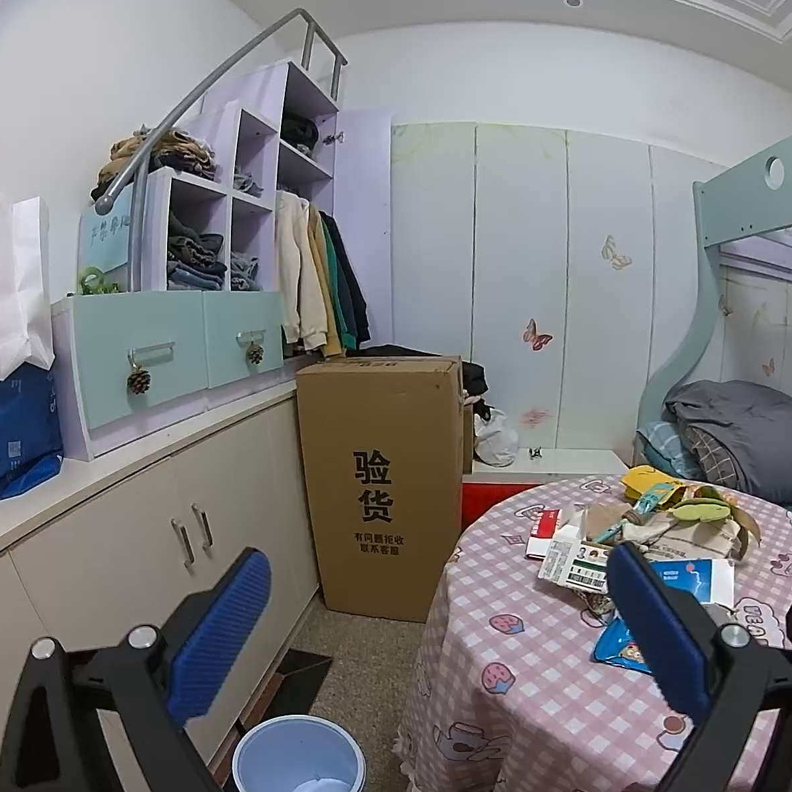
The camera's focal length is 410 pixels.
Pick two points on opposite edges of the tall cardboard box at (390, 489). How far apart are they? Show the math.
True size ≈ 46.0 cm
Opposite edges: (307, 492), (460, 488)
Size in the image = √((460 - 307)² + (492 - 488)²) = 153 px
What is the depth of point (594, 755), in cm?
19.3
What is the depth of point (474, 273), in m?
1.63
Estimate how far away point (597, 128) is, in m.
1.36
